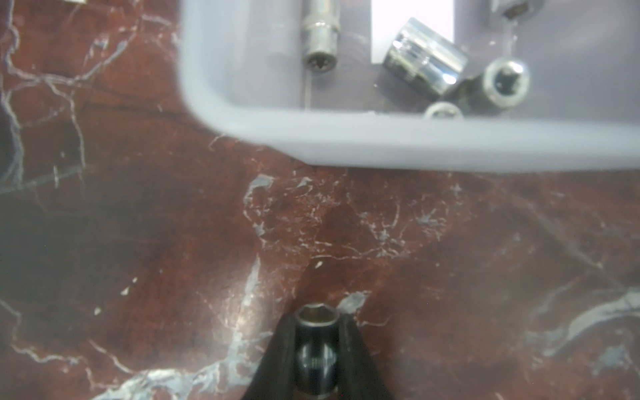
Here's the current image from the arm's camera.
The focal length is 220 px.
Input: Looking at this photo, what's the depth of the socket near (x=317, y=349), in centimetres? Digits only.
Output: 8.0
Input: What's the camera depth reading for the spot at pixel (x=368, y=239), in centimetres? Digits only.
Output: 10.0
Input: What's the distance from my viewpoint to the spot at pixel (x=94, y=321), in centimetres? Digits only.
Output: 10.3
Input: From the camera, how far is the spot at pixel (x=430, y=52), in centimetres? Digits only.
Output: 8.3
